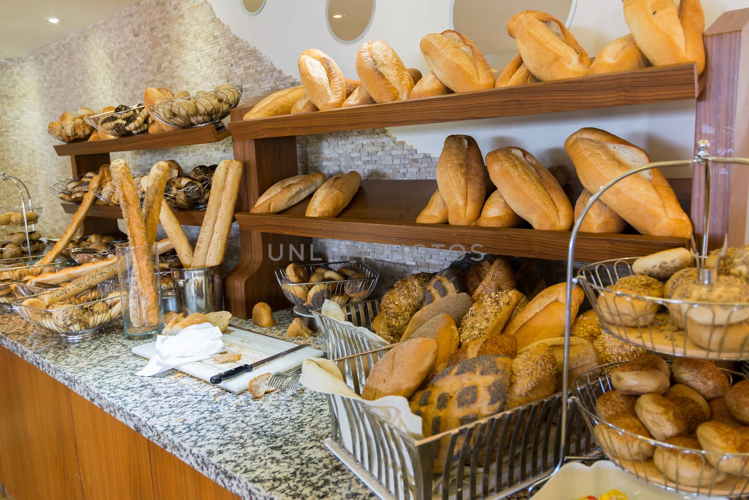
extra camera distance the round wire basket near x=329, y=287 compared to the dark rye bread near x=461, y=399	0.80 meters
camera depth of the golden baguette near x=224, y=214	2.35 meters
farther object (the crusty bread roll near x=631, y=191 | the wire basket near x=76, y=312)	the wire basket
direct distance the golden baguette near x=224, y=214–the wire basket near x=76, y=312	0.56 meters
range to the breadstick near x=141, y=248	2.15 meters
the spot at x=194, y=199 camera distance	2.51 meters
